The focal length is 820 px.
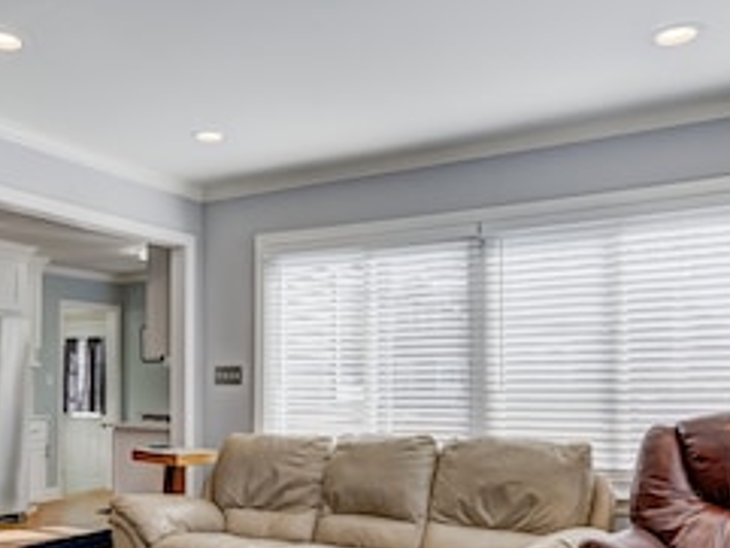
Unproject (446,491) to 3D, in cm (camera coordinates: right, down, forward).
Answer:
(38, 106, 387)

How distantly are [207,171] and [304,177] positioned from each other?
0.60 meters

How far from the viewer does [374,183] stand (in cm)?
502

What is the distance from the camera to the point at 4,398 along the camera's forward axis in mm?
6849

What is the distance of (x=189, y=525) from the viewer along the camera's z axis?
401 centimetres

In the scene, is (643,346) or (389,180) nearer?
(643,346)

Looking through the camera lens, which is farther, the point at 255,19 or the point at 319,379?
the point at 319,379

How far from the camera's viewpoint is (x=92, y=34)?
3169 mm

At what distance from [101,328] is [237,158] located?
4.97 metres

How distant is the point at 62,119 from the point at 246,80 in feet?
3.53

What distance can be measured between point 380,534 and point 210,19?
2392 millimetres

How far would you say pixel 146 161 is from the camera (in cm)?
488

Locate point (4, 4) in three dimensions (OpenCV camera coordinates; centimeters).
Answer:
(-129, -94, 292)

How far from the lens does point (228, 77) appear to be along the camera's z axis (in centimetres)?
363

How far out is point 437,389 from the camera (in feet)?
15.3

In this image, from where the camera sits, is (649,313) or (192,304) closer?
(649,313)

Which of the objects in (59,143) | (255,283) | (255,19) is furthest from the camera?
(255,283)

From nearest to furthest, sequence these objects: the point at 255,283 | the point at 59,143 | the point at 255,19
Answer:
the point at 255,19
the point at 59,143
the point at 255,283

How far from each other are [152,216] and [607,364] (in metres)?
2.83

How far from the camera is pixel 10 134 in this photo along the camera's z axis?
13.5 ft

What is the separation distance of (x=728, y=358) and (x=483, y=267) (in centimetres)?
131

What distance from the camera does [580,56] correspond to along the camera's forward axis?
3.55 metres

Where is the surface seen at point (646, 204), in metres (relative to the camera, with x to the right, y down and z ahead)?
(1.34, -0.31, 4.21)
